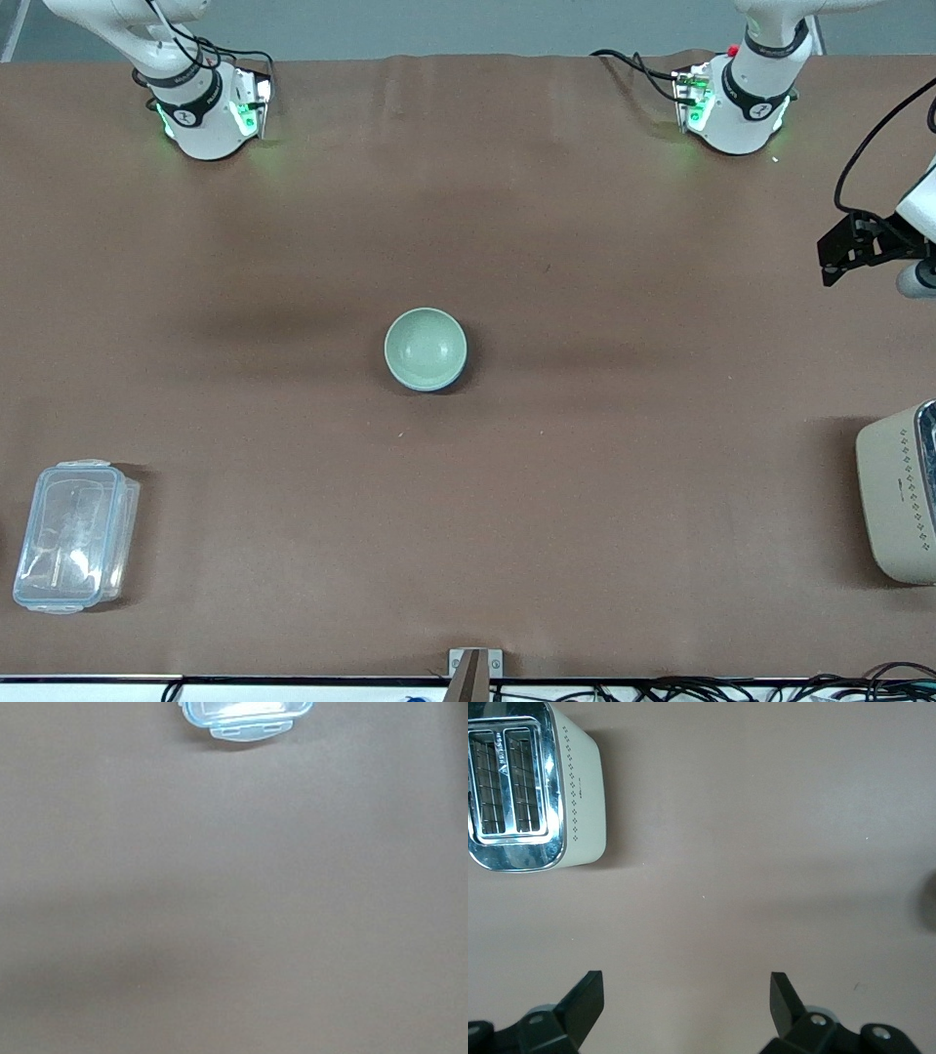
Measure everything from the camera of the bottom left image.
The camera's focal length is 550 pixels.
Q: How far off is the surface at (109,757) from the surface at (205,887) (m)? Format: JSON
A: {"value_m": 0.181}
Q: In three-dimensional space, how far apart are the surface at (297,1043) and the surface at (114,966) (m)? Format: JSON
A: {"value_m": 0.232}
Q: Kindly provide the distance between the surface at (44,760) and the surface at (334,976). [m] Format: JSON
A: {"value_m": 0.411}
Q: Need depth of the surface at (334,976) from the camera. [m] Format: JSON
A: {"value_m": 0.641}
